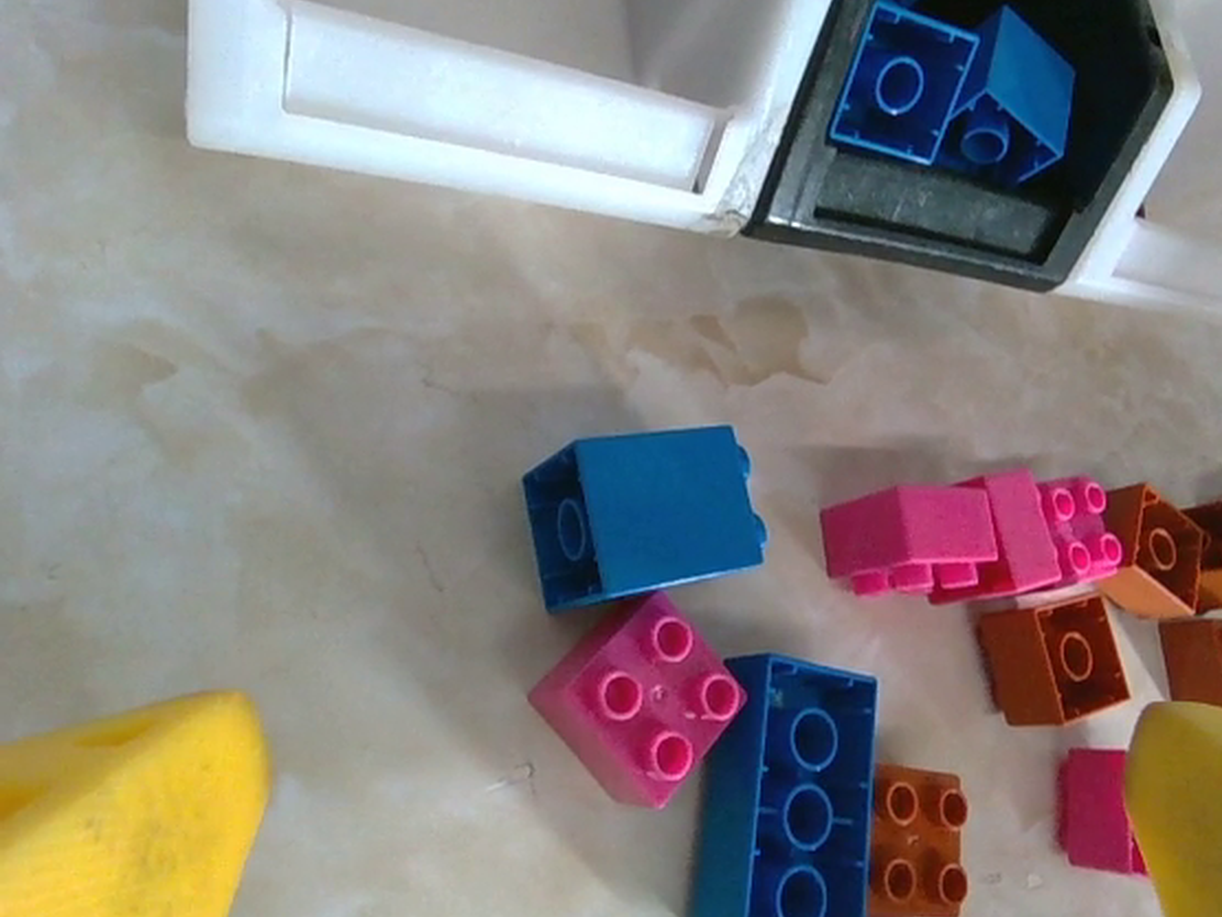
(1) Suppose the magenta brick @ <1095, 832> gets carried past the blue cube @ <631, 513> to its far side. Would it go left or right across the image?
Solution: left
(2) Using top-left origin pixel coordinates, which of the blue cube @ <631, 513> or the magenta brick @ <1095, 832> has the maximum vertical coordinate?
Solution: the magenta brick
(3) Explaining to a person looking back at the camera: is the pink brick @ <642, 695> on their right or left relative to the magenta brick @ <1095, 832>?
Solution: right
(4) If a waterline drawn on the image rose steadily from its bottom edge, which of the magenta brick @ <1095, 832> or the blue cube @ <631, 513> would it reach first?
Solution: the magenta brick
